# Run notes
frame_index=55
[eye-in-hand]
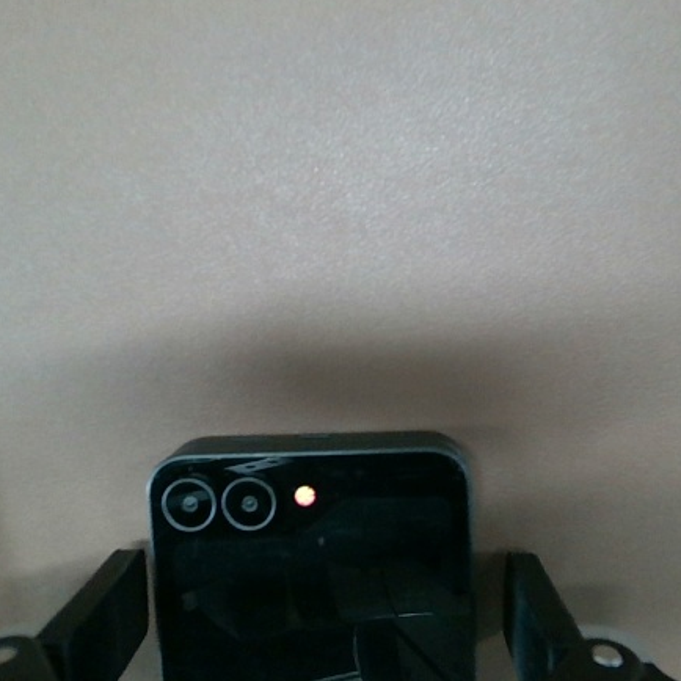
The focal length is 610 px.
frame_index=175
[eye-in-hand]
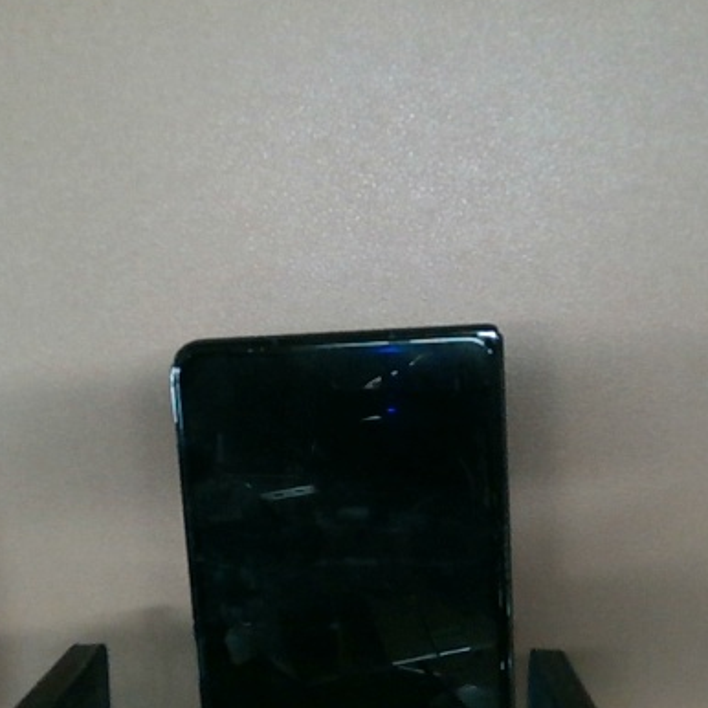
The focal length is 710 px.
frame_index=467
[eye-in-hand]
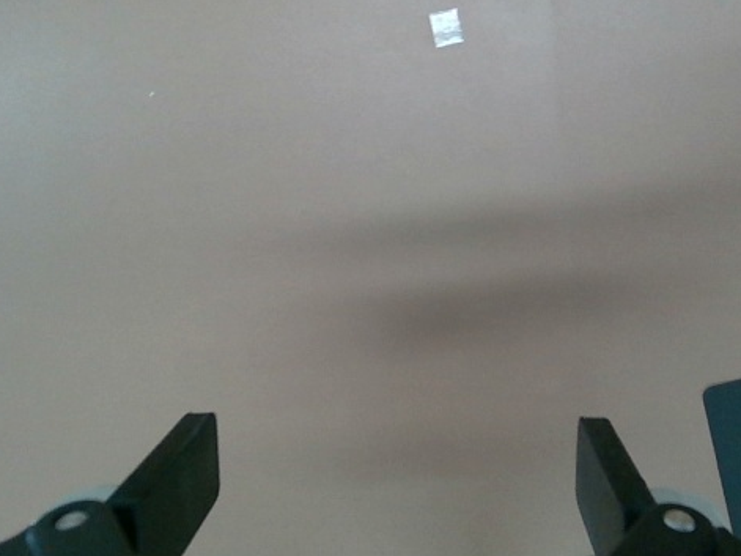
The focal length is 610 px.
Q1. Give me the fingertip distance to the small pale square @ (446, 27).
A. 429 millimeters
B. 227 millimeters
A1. A. 429 millimeters

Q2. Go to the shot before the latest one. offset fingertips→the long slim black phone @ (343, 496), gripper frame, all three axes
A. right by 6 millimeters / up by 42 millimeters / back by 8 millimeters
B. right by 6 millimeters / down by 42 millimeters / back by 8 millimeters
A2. A. right by 6 millimeters / up by 42 millimeters / back by 8 millimeters

